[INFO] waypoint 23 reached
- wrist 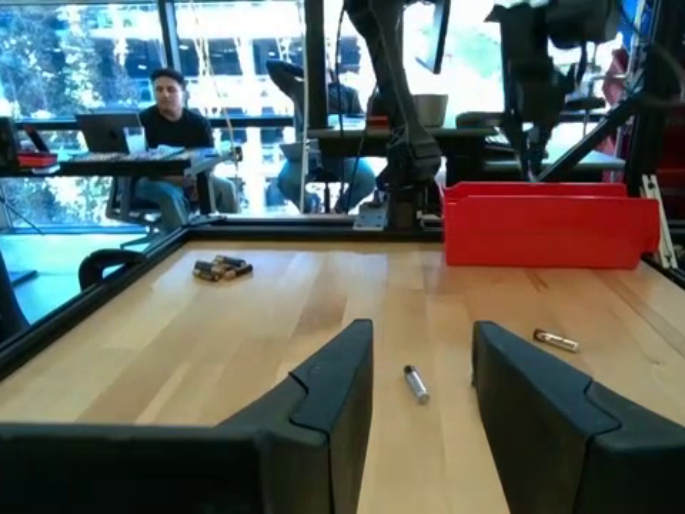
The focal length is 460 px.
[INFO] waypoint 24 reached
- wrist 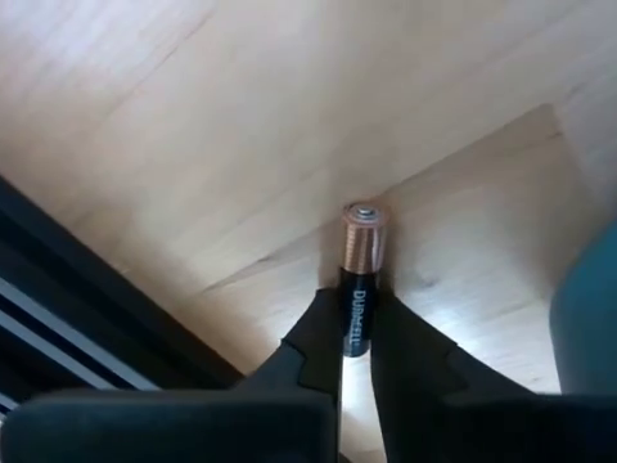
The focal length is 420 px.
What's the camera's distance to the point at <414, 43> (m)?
0.07 meters

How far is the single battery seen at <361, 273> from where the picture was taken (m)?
0.09 meters

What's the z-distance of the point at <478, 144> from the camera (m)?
0.08 meters

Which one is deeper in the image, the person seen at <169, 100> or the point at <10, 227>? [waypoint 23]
The point at <10, 227>

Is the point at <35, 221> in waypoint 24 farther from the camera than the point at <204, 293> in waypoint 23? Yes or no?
No

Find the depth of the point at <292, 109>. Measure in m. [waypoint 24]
0.08 meters

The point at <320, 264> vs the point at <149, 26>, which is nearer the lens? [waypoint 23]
The point at <320, 264>

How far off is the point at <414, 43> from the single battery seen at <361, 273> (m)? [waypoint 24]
0.05 meters

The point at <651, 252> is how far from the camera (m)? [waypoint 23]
0.63 meters

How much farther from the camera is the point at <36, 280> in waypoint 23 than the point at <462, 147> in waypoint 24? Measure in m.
2.80 meters

